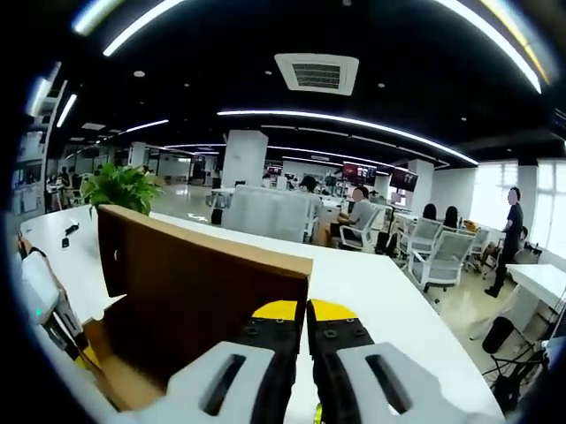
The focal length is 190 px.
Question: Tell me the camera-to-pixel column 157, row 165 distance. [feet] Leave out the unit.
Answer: 14.4

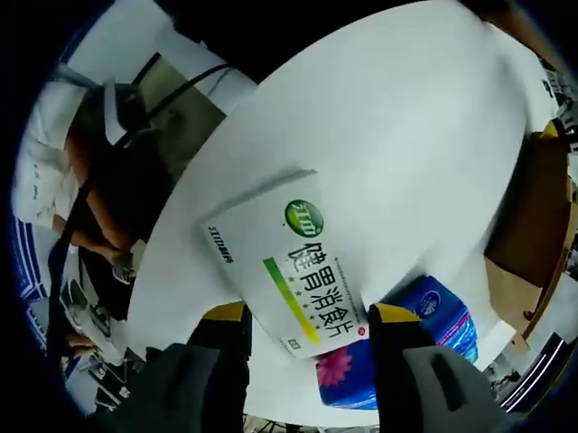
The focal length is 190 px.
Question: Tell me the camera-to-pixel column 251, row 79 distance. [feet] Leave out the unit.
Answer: 0.3

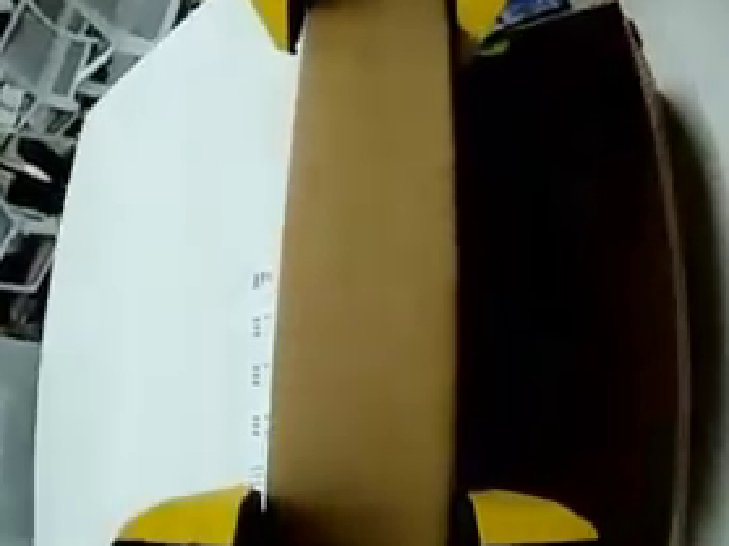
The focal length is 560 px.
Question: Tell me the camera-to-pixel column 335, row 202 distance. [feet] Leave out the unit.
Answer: 0.4

